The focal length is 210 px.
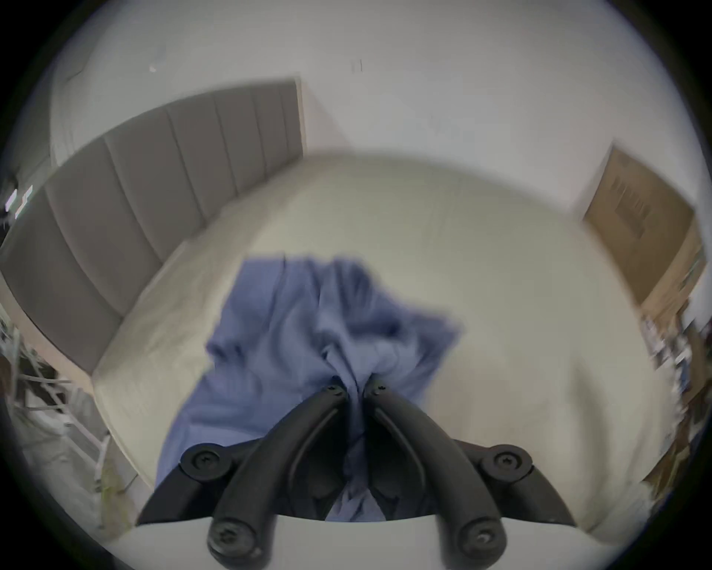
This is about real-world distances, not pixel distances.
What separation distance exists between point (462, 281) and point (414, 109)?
759 mm

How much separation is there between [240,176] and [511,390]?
77.7 cm

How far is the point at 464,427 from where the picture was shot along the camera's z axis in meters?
0.178

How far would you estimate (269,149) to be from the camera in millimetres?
596

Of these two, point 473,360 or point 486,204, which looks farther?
point 486,204

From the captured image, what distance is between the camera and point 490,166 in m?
0.700

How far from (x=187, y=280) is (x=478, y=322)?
478mm

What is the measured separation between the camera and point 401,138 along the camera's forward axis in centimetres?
73.0

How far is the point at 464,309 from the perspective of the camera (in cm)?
27.8

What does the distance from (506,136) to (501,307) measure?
2.680 feet

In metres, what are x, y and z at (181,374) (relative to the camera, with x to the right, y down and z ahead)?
(-0.226, 0.114, 0.194)

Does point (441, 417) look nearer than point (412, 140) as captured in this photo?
Yes

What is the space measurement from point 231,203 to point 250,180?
0.467 feet

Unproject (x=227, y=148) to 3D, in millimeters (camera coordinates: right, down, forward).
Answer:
(-351, -373, 425)

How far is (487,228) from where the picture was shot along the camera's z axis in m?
0.422

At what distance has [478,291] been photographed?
30.0 centimetres

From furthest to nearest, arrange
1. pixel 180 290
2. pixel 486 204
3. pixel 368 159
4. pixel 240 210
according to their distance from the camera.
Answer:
pixel 368 159 → pixel 486 204 → pixel 240 210 → pixel 180 290

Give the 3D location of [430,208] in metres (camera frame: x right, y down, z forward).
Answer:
(0.172, -0.180, 0.451)

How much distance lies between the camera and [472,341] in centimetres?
24.6

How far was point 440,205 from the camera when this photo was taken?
0.468 meters

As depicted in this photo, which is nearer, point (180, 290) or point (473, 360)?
point (473, 360)

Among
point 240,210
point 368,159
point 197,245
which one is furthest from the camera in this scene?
point 368,159

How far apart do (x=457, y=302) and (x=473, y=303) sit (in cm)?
2.9
